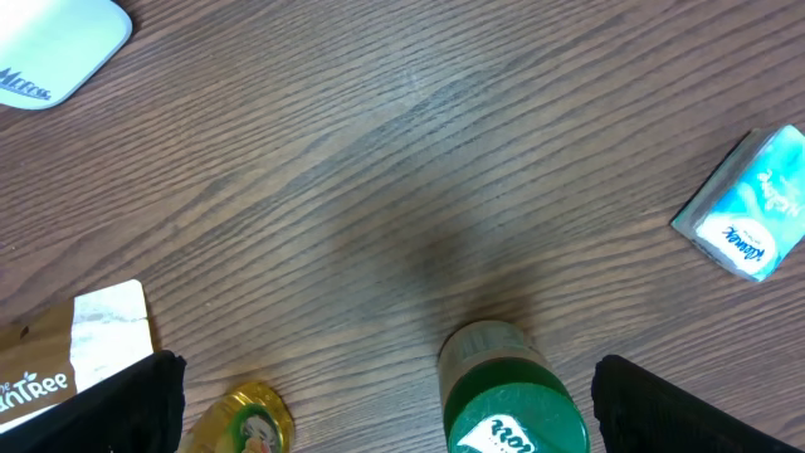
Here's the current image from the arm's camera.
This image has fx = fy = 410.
(1) I need to know whether the yellow bottle at x=244, y=424 is less than 100 millimetres from the hand's fingertips. Write 1 for yes and 0 for no.
Solution: 0
(2) Lateral offset, tool tip to the green-lidded jar at x=510, y=402, in millimeters?
Solution: That's 49 millimetres to the right.
(3) Vertical offset of the green-lidded jar at x=510, y=402 w.r.t. gripper axis, end-effector frame. [millimeters]
Solution: Jog 76 millimetres down.
(4) Exercise: find the lateral displacement from the fingertips to the blue tissue pack at x=749, y=206. [millimeters]
Solution: It comes to 193 millimetres to the right.
